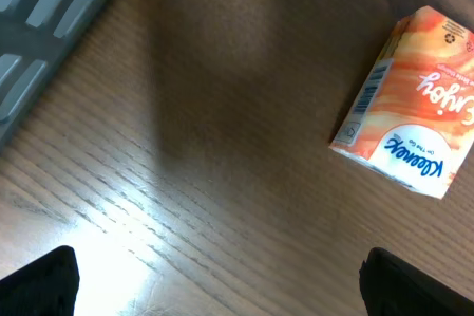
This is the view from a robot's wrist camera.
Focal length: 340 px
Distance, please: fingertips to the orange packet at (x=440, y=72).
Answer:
Approximately 134 millimetres.
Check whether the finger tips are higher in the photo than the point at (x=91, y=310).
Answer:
Yes.
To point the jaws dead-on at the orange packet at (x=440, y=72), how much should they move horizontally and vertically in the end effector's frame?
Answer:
Right 101 millimetres; up 34 millimetres.
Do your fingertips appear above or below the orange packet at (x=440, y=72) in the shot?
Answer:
Below.
